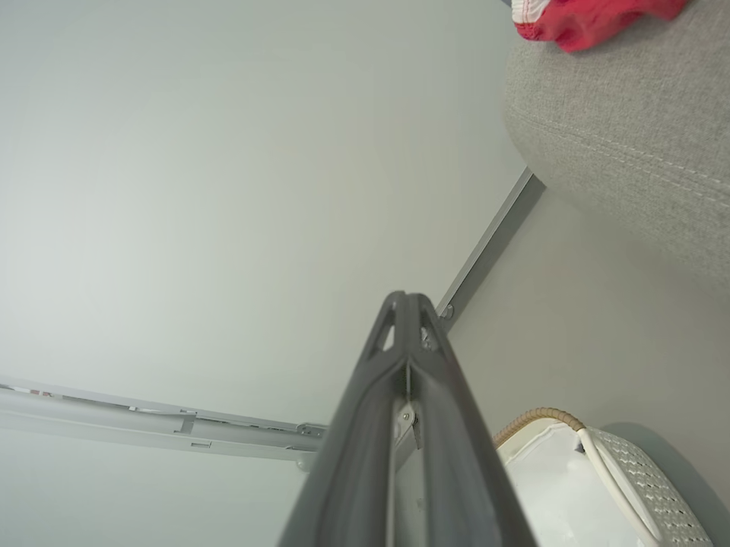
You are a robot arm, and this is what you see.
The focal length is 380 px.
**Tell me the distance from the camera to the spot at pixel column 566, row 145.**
~25.1 cm

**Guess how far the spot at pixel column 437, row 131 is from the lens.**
~60.8 cm

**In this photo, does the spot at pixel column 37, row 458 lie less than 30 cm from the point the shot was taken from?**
no

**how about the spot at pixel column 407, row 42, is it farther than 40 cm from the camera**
yes

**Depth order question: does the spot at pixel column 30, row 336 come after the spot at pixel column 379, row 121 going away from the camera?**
yes

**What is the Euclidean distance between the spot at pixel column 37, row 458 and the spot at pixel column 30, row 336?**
~21.4 cm

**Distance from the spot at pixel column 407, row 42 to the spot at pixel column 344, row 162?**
~20.2 cm

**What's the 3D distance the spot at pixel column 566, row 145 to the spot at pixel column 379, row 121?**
~39.0 cm

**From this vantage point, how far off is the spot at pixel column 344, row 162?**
~61.9 cm

